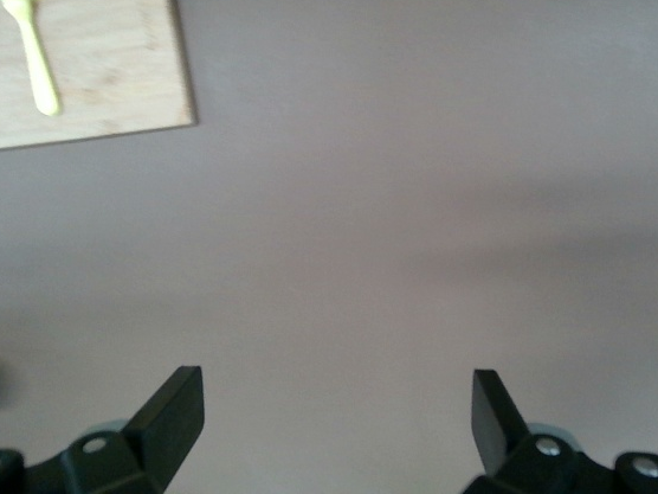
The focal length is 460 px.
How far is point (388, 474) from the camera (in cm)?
64.0
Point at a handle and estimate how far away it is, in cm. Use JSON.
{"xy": [43, 85], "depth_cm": 53.0}
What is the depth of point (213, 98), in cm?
54.5
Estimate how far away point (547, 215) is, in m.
0.563
